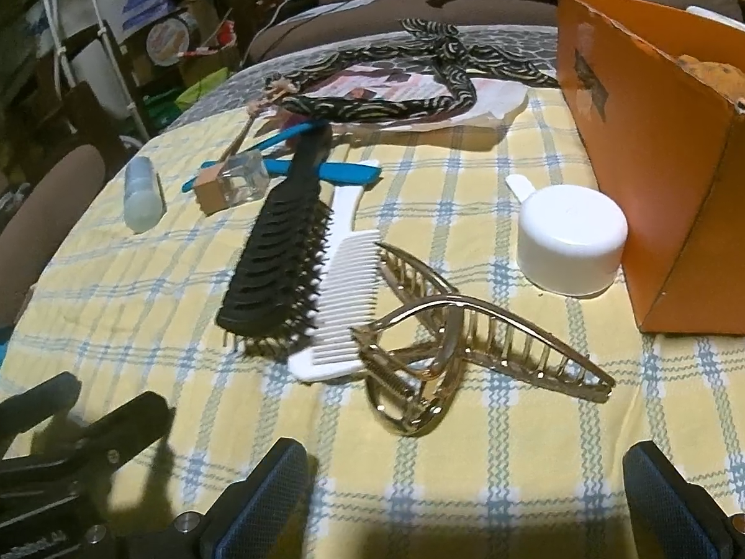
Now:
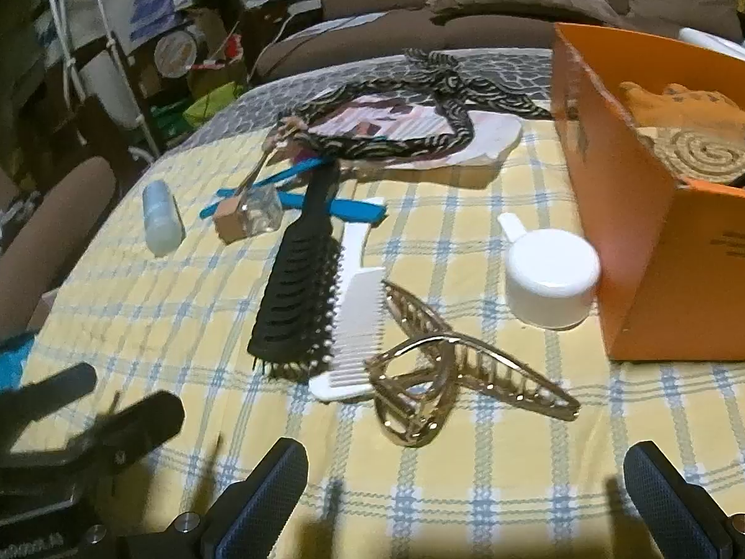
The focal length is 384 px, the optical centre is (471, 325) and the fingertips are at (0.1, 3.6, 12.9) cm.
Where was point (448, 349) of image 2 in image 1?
[455, 316]
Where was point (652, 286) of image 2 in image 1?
[699, 238]
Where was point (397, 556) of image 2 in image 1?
out of view
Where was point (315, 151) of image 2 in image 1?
[304, 115]
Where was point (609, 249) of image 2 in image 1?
[636, 207]
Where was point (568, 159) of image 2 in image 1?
[579, 124]
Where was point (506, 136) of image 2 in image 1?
[511, 101]
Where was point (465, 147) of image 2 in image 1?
[467, 110]
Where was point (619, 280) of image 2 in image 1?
[650, 240]
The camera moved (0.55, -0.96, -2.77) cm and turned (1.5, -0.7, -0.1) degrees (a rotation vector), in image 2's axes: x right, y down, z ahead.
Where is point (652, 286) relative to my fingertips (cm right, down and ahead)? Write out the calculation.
In image 1: (699, 238)
Lens distortion: too large to triangulate
Depth ≈ 12.3 cm
Right of the camera ≈ 6.3 cm
Down from the camera ≈ -1.4 cm
From the fingertips = (right, down, depth) − fingertips = (6.3, -1.4, 12.3) − (0.1, 3.6, 12.9) = (6.2, -5.0, -0.6) cm
Would the fingertips close on that exact spot? no
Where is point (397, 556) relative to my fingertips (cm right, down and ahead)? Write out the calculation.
In image 1: out of view, so can't triangulate
Depth ≈ 12.8 cm
Right of the camera ≈ -2.9 cm
Down from the camera ≈ 9.0 cm
From the fingertips = (right, down, depth) − fingertips = (-2.9, 9.0, 12.8) − (0.1, 3.6, 12.9) = (-3.0, 5.4, -0.1) cm
Would the fingertips close on that exact spot? no
